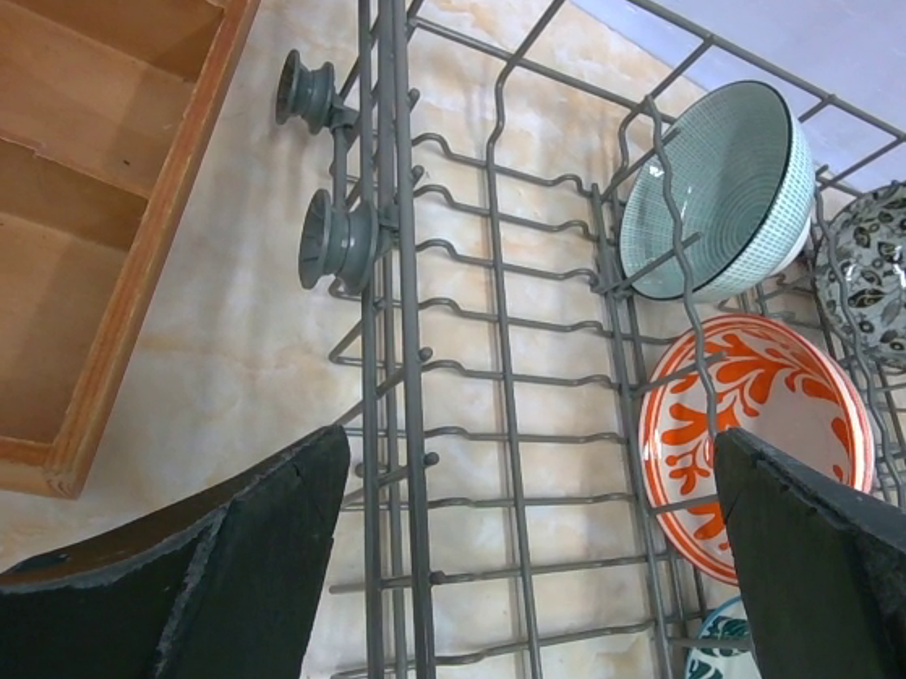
Query: Figure out the distance from the fingertips to the pale green bowl at (x=739, y=151).
(a) 0.247 metres
(b) 0.152 metres
Result: a
